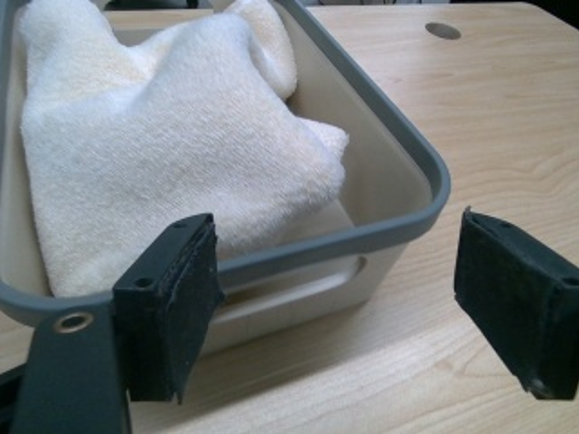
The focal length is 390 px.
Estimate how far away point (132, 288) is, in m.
0.07
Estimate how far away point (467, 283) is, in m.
0.10
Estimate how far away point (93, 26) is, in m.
0.21
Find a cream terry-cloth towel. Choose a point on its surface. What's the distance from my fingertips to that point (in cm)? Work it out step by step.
Where the fingertips would meet: pixel (330, 243), depth ≈ 11.4 cm
Cream terry-cloth towel: pixel (167, 140), depth ≈ 15.3 cm
Ahead = object depth - fingertip depth = 15.3 - 11.4 = 3.9 cm
Right of the fingertips ≈ -6.0 cm
Down from the fingertips ≈ -3.8 cm
Distance = sqrt(ahead^2 + right^2 + down^2) = sqrt(3.9^2 + (-6.0)^2 + (-3.8)^2) = 8.1 cm
